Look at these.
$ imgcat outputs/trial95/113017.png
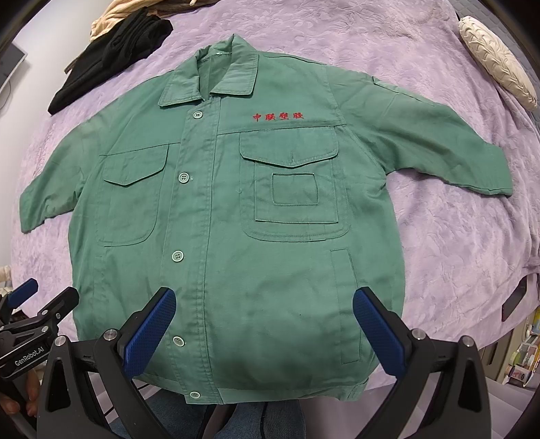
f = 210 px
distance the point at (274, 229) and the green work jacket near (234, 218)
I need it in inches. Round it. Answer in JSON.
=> {"estimate_in": 2}
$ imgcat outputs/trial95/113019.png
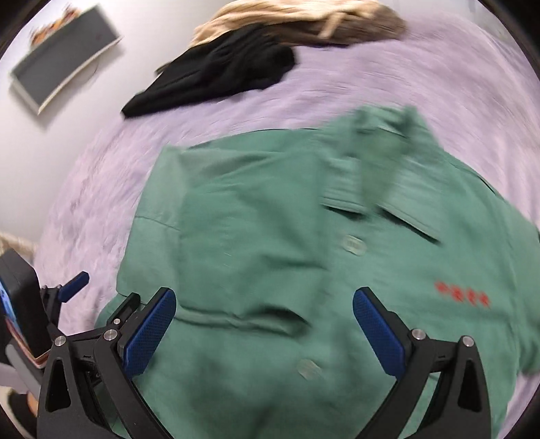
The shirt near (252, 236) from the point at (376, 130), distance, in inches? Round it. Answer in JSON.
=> {"estimate_in": 8}
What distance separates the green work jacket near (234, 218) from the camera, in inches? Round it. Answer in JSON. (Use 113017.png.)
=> {"estimate_in": 10}
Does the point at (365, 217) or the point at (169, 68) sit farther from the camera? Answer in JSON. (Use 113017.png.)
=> {"estimate": "point at (169, 68)"}
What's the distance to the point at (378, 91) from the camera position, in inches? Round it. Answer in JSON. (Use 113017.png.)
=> {"estimate_in": 11}
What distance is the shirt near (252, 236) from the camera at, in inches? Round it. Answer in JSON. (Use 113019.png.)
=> {"estimate_in": 8}
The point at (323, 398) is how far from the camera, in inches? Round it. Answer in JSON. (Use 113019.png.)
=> {"estimate_in": 5}
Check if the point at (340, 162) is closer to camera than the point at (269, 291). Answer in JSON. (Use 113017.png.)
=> {"estimate": false}
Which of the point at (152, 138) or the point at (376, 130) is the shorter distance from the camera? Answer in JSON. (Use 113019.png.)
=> {"estimate": "point at (376, 130)"}
